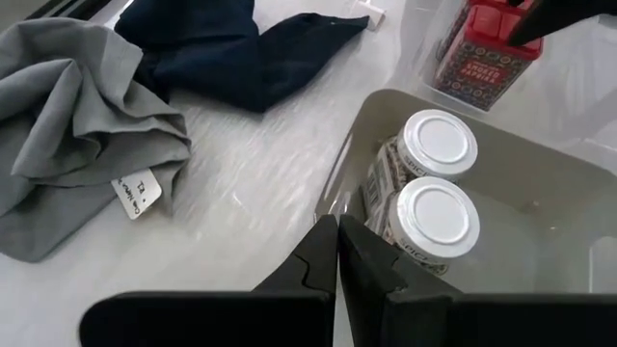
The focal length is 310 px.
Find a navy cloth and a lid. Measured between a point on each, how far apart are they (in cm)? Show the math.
Navy cloth: at (208, 56), depth: about 29.4 cm
Lid: at (436, 208), depth: about 16.1 cm
Difference in the image plane: about 20.7 cm
Depth difference = 29.4 - 16.1 = 13.3 cm
Total distance = sqrt(difference in the image plane^2 + depth difference^2) = sqrt(20.7^2 + 13.3^2) = 24.6 cm
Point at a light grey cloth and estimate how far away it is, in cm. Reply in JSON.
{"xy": [91, 129], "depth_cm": 23.3}
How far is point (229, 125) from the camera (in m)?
0.30
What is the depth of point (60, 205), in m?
0.24
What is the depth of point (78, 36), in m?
0.25
